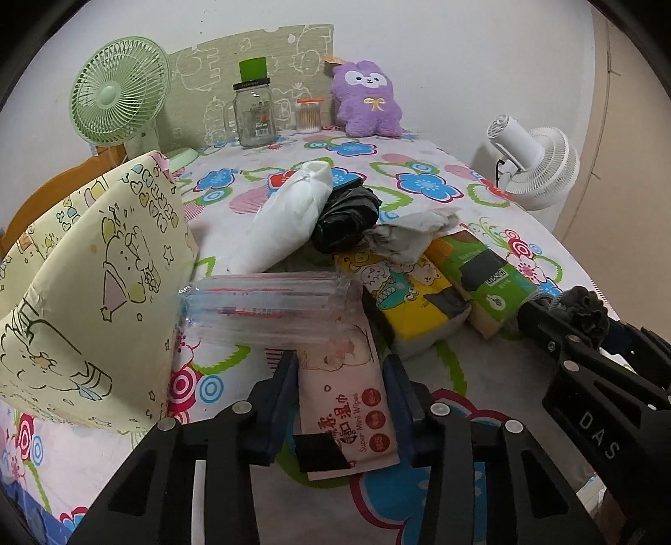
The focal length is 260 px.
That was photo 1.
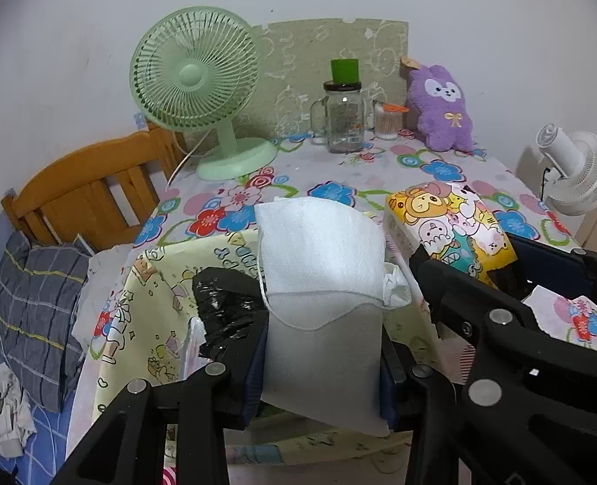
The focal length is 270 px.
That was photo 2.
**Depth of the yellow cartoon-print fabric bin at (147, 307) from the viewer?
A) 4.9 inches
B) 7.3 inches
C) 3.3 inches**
B

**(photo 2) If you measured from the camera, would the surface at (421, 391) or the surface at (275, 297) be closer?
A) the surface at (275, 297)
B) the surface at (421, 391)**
B

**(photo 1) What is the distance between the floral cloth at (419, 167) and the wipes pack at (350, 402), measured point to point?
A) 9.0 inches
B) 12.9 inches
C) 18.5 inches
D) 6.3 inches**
B

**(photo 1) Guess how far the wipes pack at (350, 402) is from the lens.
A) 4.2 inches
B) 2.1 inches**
A

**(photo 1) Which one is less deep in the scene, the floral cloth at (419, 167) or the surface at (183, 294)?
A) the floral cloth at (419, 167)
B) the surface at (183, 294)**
B

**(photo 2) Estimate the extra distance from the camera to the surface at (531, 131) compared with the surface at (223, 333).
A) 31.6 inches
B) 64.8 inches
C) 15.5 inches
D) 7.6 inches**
C

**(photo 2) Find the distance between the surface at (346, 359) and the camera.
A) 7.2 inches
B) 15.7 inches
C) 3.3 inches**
C

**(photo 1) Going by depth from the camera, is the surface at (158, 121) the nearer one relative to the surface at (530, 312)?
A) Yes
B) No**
B

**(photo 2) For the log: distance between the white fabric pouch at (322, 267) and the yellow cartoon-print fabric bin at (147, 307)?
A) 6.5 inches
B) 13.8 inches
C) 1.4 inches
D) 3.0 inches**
A

